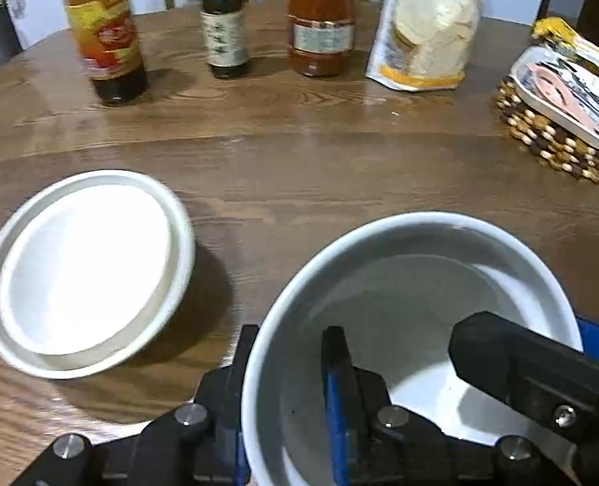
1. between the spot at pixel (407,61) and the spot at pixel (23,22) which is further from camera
the spot at pixel (23,22)
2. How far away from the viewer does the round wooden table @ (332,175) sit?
326 millimetres
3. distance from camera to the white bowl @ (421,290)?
110 millimetres
